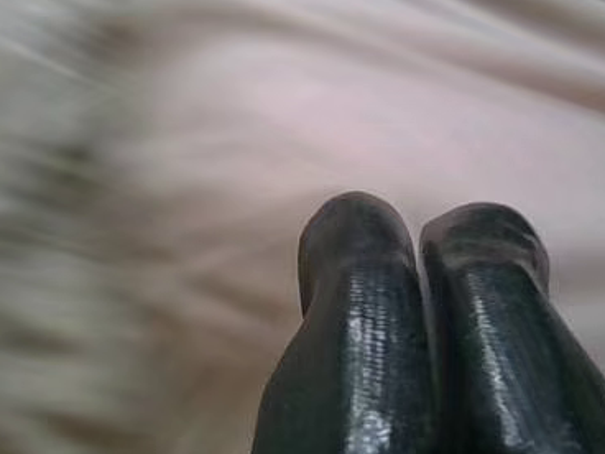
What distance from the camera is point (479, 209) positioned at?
89 millimetres

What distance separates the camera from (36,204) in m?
0.329

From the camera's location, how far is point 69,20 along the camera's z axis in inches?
16.61

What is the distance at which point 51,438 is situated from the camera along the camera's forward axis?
26.9 cm

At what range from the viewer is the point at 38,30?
40.9 centimetres

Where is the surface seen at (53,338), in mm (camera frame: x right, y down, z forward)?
(-105, 47, 292)

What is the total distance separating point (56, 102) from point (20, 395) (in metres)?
0.170

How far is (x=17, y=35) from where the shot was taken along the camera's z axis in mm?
401

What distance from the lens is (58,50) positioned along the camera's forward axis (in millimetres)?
402

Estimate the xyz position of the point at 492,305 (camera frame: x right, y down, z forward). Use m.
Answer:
(0.019, 0.008, 0.065)

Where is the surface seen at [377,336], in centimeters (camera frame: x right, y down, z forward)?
(0.7, 1.0, 6.2)

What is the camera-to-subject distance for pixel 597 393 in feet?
0.191

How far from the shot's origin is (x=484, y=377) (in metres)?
0.059

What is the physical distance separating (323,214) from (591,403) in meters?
0.049
